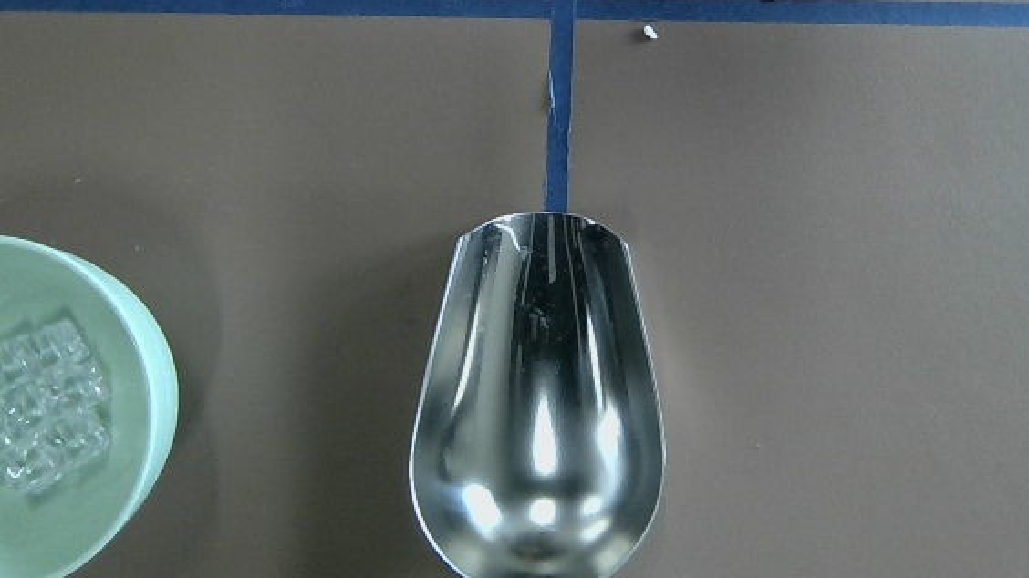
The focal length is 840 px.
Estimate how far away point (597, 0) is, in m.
0.367
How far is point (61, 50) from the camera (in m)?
0.378
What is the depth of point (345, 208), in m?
0.369
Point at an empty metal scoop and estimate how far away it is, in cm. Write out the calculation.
Location: (539, 405)
Opposite edges: (421, 391), (662, 421)
Span in pixels = √((662 − 421)² + (421 − 391)²) = 243 px
Real span ≈ 9.5 cm
Depth = focal length × real span / span in pixels = 840 × 9.5 / 243 = 32.8 cm
